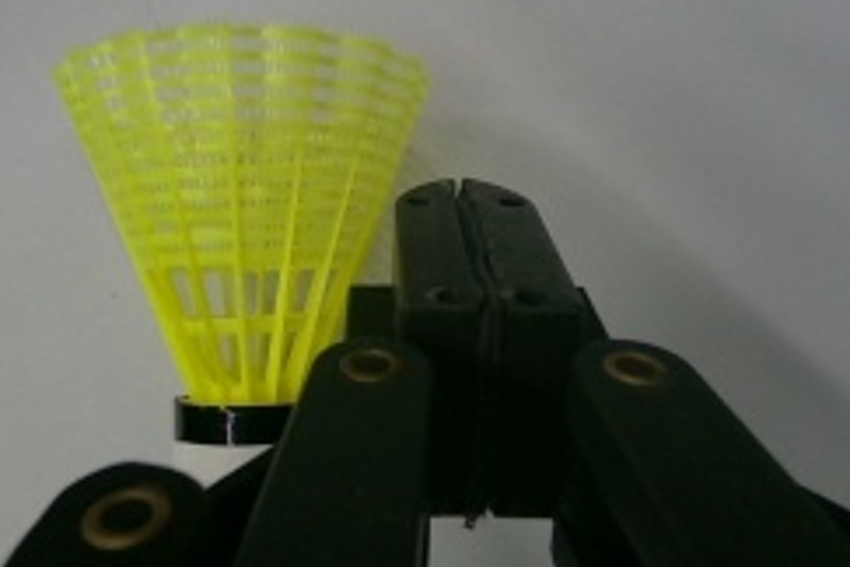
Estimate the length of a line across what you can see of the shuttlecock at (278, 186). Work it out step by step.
Real size ≈ 5.1 cm
Edges: (126, 249), (414, 132)
Size in pixels = sqrt((414 - 126)^2 + (249 - 132)^2) = 311 px
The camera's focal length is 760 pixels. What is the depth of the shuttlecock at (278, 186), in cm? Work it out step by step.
Depth = focal length * real size / size in pixels = 760 * 5.1 / 311 = 12.5 cm
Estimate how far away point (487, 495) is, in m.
0.08
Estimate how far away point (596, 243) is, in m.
0.14
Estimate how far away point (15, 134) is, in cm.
18.8
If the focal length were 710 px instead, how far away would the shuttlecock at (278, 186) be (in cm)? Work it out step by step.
Depth = focal length * real size / size in pixels = 710 * 5.1 / 311 = 11.6 cm
